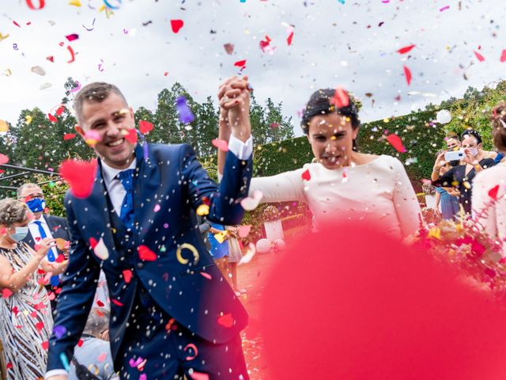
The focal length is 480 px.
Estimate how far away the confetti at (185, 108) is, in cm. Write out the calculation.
Endpoints: (177, 97), (189, 123)
Physical span ~ 15.9 cm
Apparent span = sqrt((189 - 177)**2 + (123 - 97)**2) = 29 px
Distance from the camera = focal length * physical span / apparent span = 480 * 15.9 / 29 = 263.2 cm
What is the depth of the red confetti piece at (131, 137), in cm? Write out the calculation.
Endpoints: (133, 128), (133, 144)
Physical span ~ 7.3 cm
Apparent span = 144 - 128 = 16 px
Distance from the camera = focal length * physical span / apparent span = 480 * 7.3 / 16 = 219.0 cm
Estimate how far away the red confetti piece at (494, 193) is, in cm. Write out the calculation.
Endpoints: (497, 185), (493, 199)
Physical span ~ 8.1 cm
Apparent span = sqrt((497 - 493)**2 + (199 - 185)**2) = 15 px
Distance from the camera = focal length * physical span / apparent span = 480 * 8.1 / 15 = 259.2 cm
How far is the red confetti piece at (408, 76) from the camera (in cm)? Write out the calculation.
Endpoints: (404, 65), (409, 84)
Physical span ~ 10.4 cm
Apparent span = sqrt((409 - 404)**2 + (84 - 65)**2) = 20 px
Distance from the camera = focal length * physical span / apparent span = 480 * 10.4 / 20 = 249.6 cm
